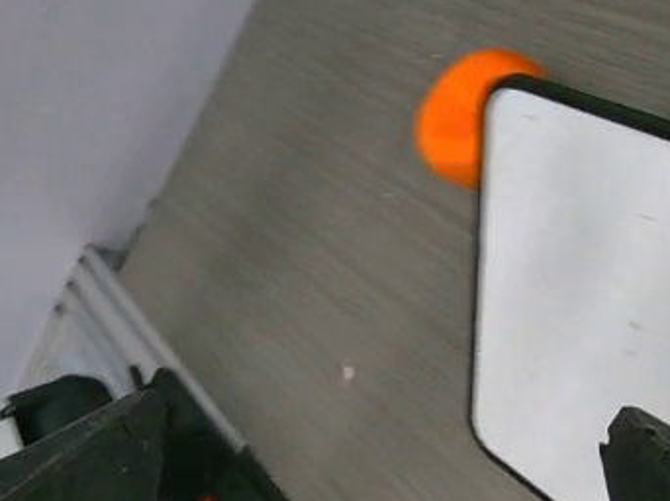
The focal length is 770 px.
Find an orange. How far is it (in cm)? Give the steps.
Position in the image: (451, 114)
Opposite edges: (434, 170), (503, 52)
Size in pixels = √((503 − 434)² + (170 − 52)²) = 137 px
Actual size ≈ 7.6 cm
Distance from the camera = focal length × actual size / size in pixels = 770 × 7.6 / 137 = 42.7 cm
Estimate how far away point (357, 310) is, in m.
0.533
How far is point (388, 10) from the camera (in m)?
0.567
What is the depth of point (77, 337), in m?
0.767
